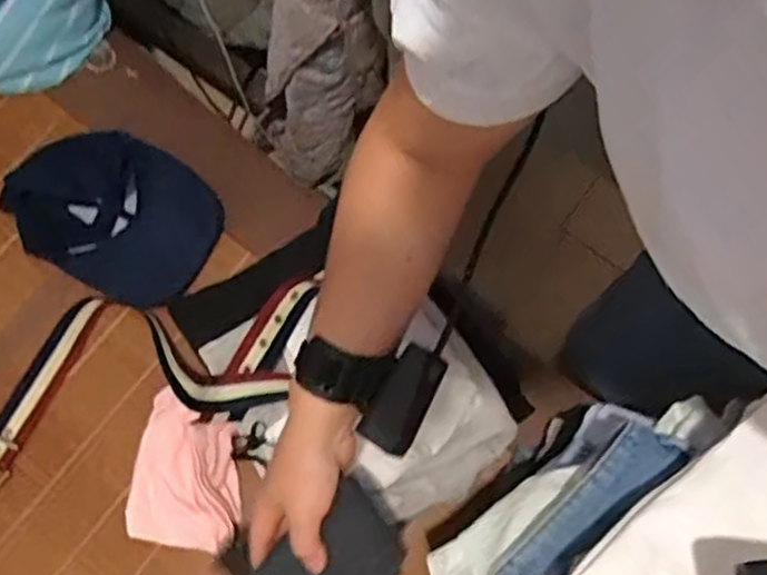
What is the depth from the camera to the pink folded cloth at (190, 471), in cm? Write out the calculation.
Edges: (168, 387), (168, 547)
True span across the line of sight ≈ 16.2 cm
Span in pixels = 547 - 387 = 160 px
Focal length ≈ 760 px
Distance = focal length × true span / span in pixels = 760 × 16.2 / 160 = 77.0 cm
